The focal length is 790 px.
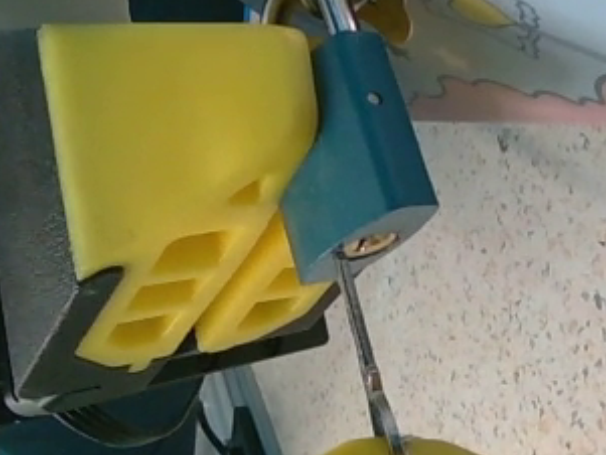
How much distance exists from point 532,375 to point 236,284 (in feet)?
0.498

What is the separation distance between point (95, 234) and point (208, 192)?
1.5cm

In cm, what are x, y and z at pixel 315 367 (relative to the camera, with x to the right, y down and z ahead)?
(0.8, 8.3, 47.5)

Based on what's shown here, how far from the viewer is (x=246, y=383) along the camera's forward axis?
66.9 centimetres

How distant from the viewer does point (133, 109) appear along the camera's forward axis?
0.100 meters

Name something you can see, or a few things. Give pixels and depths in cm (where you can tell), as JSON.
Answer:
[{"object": "key", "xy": [379, 403]}, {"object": "teal-blue padlock", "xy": [363, 145], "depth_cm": 9.2}]

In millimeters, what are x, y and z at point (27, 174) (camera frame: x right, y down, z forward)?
(-37, -7, 112)

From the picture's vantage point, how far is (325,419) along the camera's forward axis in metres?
0.456

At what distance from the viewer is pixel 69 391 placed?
13.1 centimetres

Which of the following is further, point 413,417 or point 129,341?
point 413,417

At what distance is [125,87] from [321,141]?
25mm

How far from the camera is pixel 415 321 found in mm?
334

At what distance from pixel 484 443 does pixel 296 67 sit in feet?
0.699

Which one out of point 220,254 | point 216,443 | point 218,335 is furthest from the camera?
point 216,443

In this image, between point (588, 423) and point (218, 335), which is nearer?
point (218, 335)

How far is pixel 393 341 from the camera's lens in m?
0.359

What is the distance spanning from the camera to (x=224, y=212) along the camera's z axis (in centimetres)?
10.1

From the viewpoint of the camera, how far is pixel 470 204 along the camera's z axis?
0.288 metres
